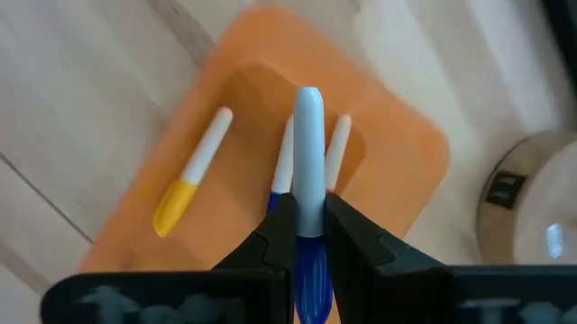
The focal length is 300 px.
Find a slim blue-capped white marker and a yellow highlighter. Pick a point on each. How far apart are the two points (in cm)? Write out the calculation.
Slim blue-capped white marker: at (313, 277), depth ~ 10.0 cm
Yellow highlighter: at (178, 194), depth ~ 18.0 cm
Offset across the image ~ 7.8 cm
Depth offset = 18.0 - 10.0 = 8.0 cm
Distance = sqrt(offset across the image**2 + depth offset**2) = sqrt(7.8**2 + 8.0**2) = 11.2 cm
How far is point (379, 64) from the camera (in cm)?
20.8
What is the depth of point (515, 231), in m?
0.218
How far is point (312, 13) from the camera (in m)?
0.192
